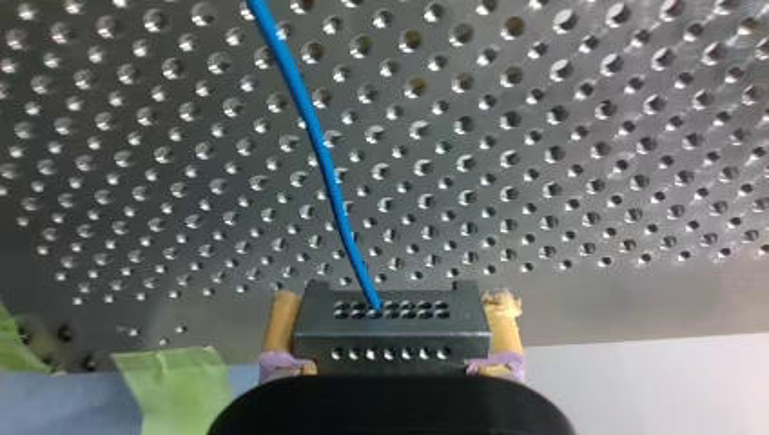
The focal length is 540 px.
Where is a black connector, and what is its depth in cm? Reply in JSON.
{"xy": [390, 334], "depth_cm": 10.7}
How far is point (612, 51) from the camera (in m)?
0.219
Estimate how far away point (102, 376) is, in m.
0.391
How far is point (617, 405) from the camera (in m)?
0.374
